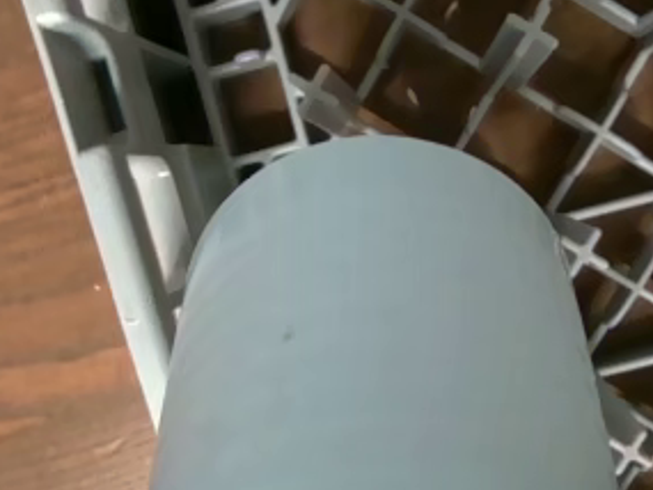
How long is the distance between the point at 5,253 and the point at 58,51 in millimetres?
134

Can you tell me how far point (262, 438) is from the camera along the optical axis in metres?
0.079

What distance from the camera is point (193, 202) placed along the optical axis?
22.1cm

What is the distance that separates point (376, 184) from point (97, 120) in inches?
4.22

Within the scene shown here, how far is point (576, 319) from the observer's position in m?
0.105

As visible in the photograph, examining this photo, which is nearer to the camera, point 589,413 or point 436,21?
point 589,413

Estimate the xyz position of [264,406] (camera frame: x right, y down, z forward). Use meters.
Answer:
(-0.007, 0.018, 0.082)

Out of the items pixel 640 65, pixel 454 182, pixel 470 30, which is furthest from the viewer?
pixel 470 30

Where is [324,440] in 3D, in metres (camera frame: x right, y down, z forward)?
(0.000, 0.020, 0.077)

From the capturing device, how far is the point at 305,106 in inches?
10.13

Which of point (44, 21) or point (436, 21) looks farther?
point (436, 21)

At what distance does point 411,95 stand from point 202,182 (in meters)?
0.083

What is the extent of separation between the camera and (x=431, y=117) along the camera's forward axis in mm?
265

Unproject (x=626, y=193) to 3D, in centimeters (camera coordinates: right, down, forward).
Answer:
(10.5, -1.8, 25.2)

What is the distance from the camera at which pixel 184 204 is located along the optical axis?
21.8cm

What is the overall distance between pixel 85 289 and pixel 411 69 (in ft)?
0.480

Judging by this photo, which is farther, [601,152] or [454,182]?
[601,152]

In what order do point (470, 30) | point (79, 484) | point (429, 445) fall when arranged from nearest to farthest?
point (429, 445) → point (470, 30) → point (79, 484)

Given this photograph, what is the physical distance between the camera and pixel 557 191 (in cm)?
25.0

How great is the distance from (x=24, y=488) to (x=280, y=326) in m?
0.255

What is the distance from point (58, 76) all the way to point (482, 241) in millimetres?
122

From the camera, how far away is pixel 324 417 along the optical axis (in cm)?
7.9

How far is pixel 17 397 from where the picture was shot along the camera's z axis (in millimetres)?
298
